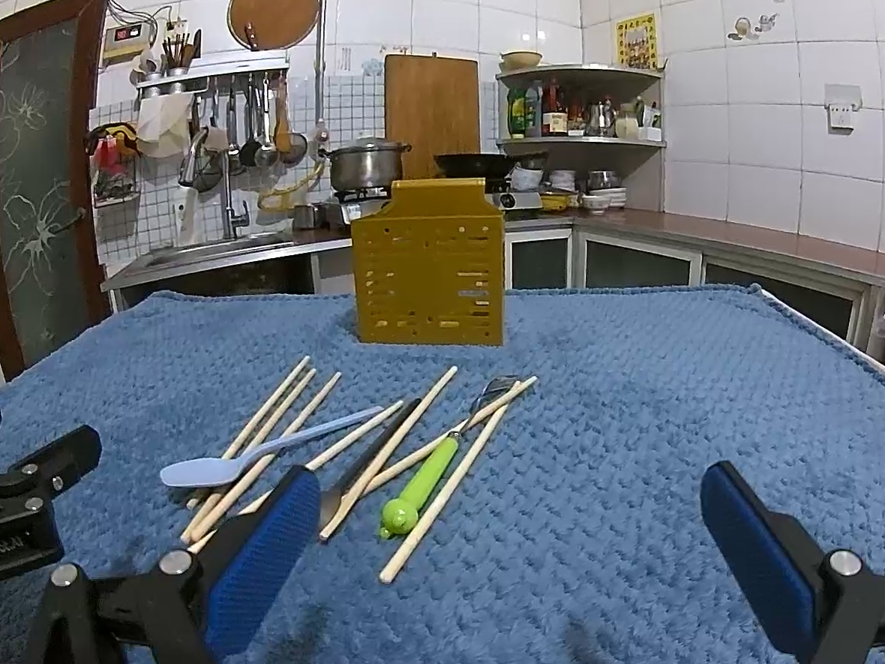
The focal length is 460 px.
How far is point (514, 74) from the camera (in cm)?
182.9
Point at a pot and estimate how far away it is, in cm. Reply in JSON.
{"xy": [370, 163], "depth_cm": 135.2}
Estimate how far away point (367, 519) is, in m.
0.23
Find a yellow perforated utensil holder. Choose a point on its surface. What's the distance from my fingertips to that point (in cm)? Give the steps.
Where the fingertips would meet: at (511, 457), depth ≈ 12.9 cm
Yellow perforated utensil holder: at (429, 272), depth ≈ 44.6 cm
Forward = object depth - fingertip depth = 44.6 - 12.9 = 31.7 cm
Right of the fingertips ≈ -7.8 cm
Down from the fingertips ≈ -9.3 cm
Distance = sqrt(forward^2 + right^2 + down^2) = sqrt(31.7^2 + (-7.8)^2 + (-9.3)^2) = 33.9 cm
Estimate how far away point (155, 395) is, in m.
0.34
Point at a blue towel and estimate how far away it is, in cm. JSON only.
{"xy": [566, 648], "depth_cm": 15.3}
